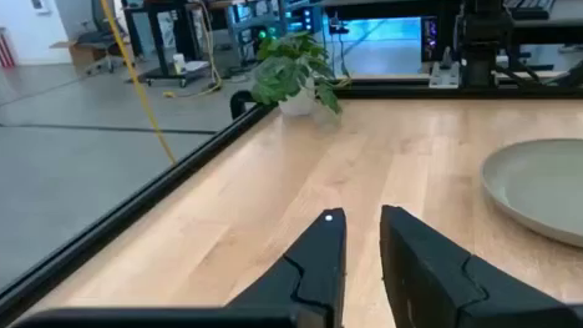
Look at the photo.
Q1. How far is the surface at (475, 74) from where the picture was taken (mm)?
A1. 687 mm

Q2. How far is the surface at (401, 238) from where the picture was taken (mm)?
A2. 82 mm

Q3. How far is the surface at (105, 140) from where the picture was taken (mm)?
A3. 3175 mm

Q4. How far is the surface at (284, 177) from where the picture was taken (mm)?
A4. 525 mm

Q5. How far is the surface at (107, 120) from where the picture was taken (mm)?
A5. 3605 mm

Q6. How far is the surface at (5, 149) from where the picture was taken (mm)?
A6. 3275 mm

